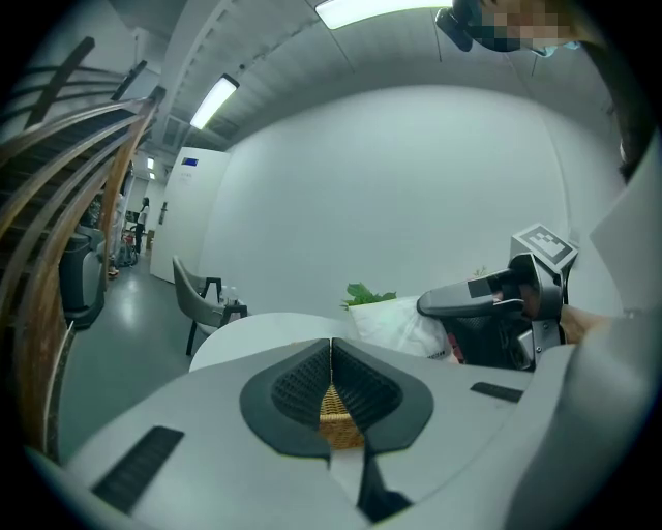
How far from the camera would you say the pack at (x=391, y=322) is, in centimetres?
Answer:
16.5
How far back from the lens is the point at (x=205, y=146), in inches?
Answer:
79.9
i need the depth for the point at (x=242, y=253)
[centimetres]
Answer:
122.4
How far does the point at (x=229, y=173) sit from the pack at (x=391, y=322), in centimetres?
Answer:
243.0
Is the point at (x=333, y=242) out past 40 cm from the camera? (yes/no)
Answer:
yes
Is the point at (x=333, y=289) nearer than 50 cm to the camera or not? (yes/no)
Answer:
no
